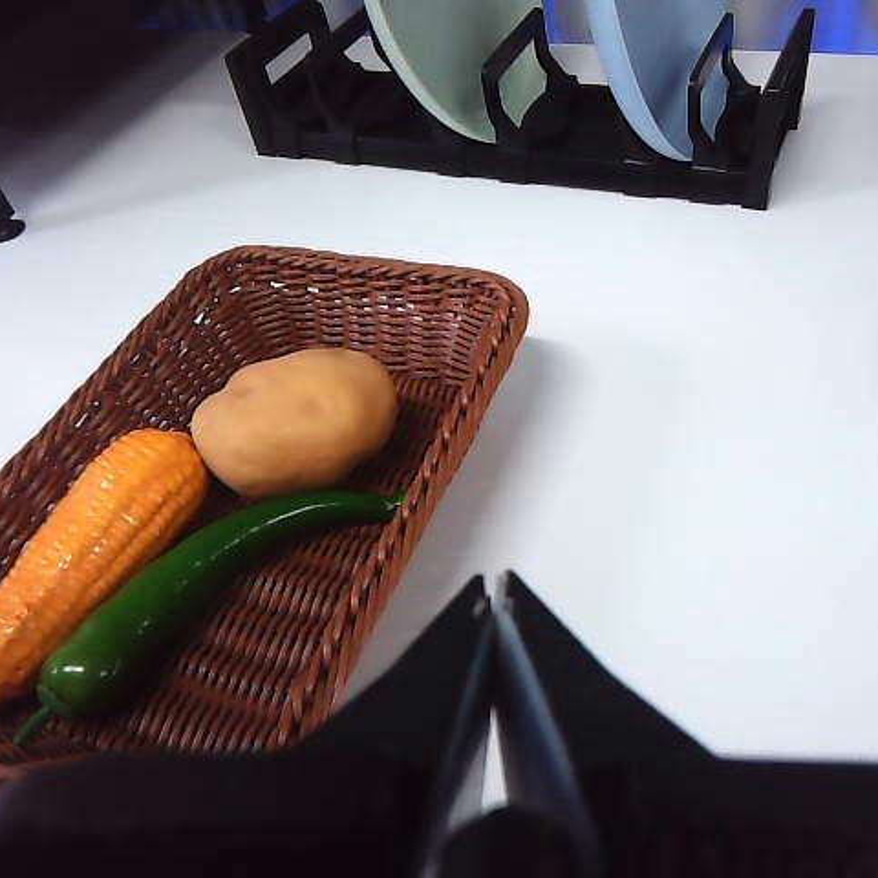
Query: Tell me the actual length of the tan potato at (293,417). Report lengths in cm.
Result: Probably 9.0 cm.
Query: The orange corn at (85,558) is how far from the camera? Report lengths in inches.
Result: About 13.1 in from the camera.
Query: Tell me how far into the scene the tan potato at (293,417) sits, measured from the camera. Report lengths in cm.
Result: Depth: 35.5 cm.
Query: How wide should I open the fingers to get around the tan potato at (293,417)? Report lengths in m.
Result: 0.061 m
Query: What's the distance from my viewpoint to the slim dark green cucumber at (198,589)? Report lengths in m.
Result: It's about 0.337 m away.
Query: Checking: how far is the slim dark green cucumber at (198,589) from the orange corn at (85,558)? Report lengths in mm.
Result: About 46 mm, straight-line.
